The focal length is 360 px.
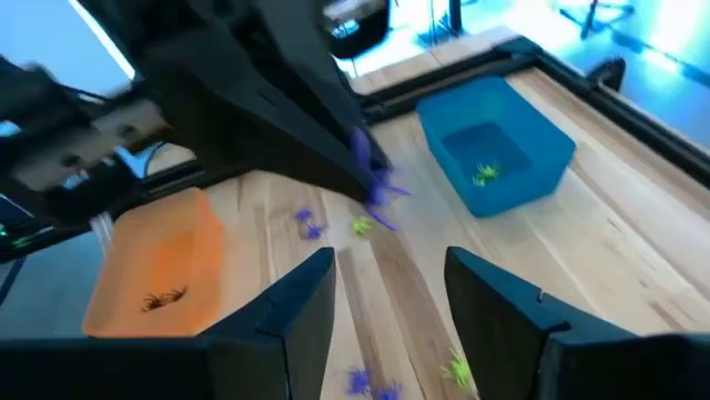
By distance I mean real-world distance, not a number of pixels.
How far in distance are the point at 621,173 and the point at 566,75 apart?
0.205 metres

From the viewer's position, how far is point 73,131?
126 millimetres

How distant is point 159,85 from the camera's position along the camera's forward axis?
11.6cm

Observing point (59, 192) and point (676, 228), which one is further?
point (676, 228)

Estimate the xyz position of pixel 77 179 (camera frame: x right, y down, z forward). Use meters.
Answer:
(-0.112, -0.008, 0.139)

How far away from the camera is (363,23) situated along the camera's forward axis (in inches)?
7.80

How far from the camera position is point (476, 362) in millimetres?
84

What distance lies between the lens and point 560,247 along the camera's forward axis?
38.3 centimetres

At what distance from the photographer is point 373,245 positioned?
1.466 ft

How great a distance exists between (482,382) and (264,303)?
53 mm

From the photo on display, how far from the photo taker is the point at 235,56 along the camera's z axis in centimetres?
12.3

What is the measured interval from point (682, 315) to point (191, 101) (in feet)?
1.354

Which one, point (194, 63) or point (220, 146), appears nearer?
point (194, 63)

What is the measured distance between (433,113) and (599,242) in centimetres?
26.6

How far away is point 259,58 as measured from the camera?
0.479 feet

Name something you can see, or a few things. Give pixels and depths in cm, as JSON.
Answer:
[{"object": "yellow-green spider", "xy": [486, 172], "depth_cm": 47.7}, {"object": "purple spider", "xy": [378, 183], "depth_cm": 11.9}]

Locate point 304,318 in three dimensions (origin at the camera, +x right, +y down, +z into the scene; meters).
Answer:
(-0.011, 0.022, 0.068)
